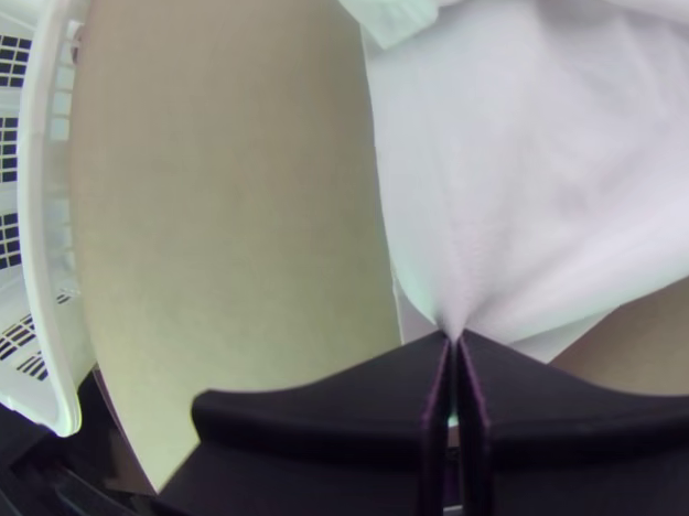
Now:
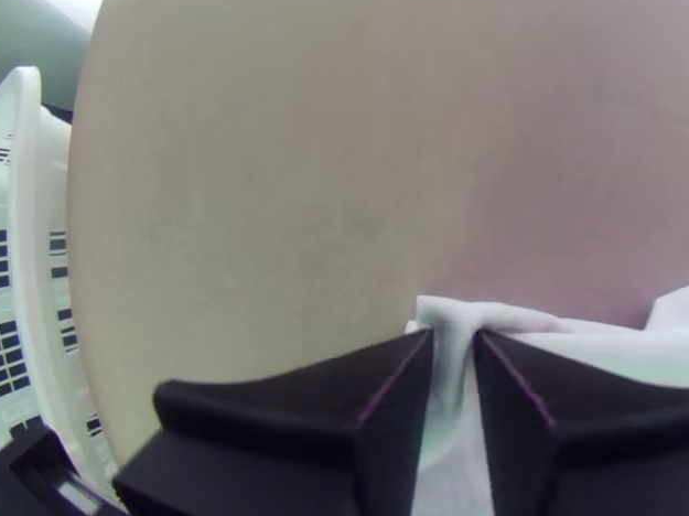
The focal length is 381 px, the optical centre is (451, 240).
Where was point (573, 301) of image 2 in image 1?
out of view
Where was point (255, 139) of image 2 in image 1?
out of view
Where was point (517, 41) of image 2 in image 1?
out of view
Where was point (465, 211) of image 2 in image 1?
out of view
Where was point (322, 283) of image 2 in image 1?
out of view
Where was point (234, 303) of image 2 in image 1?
out of view
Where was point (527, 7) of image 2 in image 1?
out of view
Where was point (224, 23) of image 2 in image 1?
out of view
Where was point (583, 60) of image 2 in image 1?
out of view
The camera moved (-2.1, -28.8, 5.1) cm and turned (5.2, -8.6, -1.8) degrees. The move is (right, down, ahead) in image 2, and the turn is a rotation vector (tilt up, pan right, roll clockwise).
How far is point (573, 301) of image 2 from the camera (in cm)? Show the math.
Match in image 1: out of view, so can't triangulate
Estimated depth: about 14.7 cm
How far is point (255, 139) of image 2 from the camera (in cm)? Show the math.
Match in image 1: out of view, so can't triangulate
Estimated depth: about 13.7 cm
